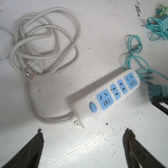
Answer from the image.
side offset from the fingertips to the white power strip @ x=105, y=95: 5 centimeters to the right
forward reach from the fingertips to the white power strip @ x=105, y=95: 11 centimeters
